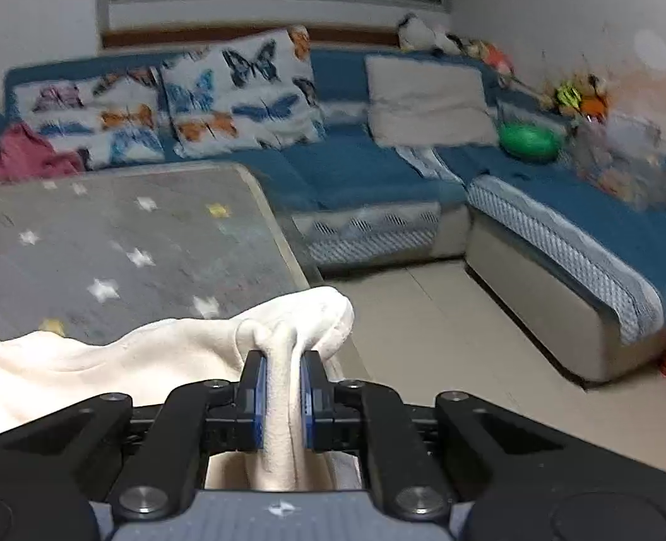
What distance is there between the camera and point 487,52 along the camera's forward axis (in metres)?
2.128

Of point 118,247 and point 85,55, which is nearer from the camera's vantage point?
point 118,247

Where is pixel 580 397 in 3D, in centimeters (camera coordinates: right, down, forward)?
(69.0, 35.2, 113.6)

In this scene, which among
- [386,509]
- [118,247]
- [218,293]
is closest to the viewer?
[386,509]

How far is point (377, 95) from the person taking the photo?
74.31 inches

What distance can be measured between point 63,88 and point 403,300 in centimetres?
144.8

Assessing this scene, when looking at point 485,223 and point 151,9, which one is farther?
point 151,9

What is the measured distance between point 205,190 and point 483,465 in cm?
48.3

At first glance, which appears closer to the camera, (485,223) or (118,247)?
(118,247)

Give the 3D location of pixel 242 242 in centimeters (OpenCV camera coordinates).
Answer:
(-8.0, -2.4, 40.9)

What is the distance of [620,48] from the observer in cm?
149.4

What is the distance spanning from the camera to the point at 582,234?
1178 mm

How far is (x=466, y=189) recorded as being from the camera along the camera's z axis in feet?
5.020

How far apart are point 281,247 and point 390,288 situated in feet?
3.754

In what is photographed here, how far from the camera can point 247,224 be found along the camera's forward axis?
440 millimetres

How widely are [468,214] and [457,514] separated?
5.169 feet

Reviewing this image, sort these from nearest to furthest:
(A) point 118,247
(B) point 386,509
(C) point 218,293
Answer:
1. (B) point 386,509
2. (C) point 218,293
3. (A) point 118,247

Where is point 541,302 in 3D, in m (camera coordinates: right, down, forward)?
(0.602, 0.096, 1.251)

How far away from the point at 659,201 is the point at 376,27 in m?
1.610

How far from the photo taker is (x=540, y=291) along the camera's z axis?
4.121ft

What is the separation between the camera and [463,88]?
76.34 inches

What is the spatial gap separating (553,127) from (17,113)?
2134mm

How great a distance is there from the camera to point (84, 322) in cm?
29.3
